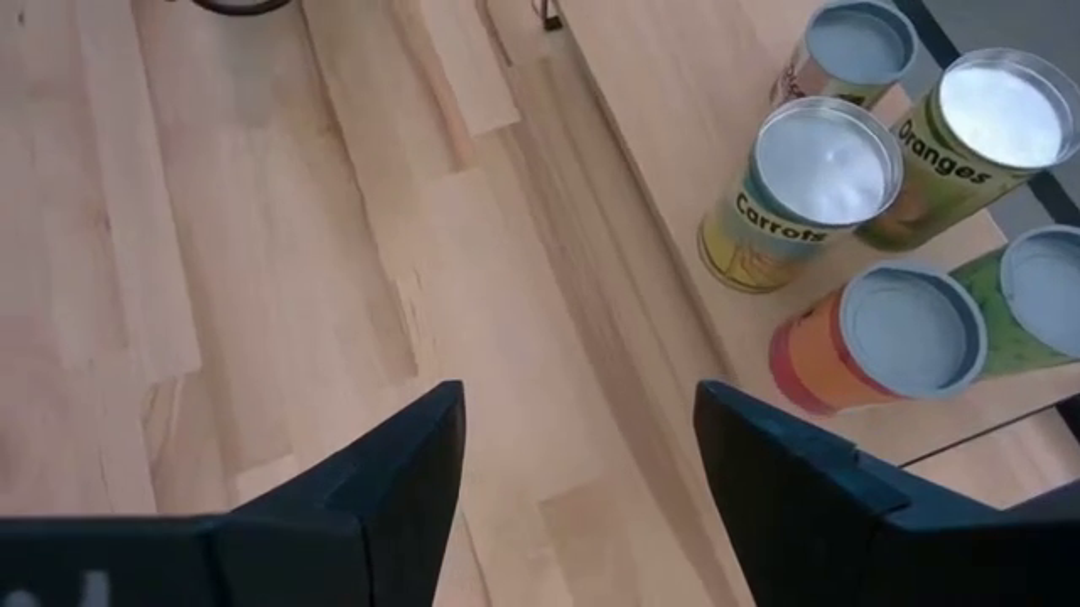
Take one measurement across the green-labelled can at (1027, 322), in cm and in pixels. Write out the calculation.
True span ≈ 6.0 cm
Edges: (1013, 241), (1036, 367)
Span in the image = sqrt((1036 - 1013)^2 + (367 - 241)^2) = 128 px
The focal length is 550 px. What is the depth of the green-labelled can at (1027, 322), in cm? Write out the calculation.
Distance = focal length * true span / span in the image = 550 * 6.0 / 128 = 25.8 cm
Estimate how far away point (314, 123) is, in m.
0.434
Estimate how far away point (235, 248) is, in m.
0.404
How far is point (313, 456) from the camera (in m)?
0.362
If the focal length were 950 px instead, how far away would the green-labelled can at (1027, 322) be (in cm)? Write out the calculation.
Distance = focal length * true span / span in the image = 950 * 6.0 / 128 = 44.5 cm
